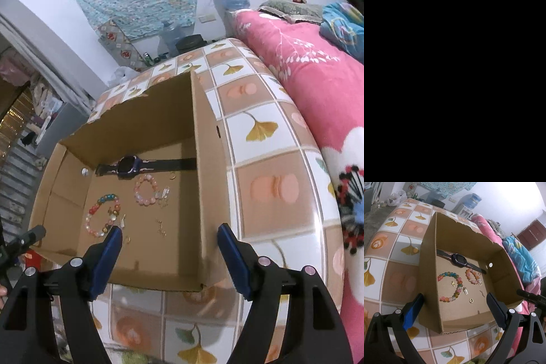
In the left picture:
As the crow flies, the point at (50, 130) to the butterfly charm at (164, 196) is 59.2 in.
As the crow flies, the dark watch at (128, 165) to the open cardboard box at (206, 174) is 7.6 in.
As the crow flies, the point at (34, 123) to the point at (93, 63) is 33.9 in.
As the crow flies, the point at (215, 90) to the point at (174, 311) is 15.0 in.
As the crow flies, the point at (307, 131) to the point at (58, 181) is 16.8 in.
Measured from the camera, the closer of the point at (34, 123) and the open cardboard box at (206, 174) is the open cardboard box at (206, 174).
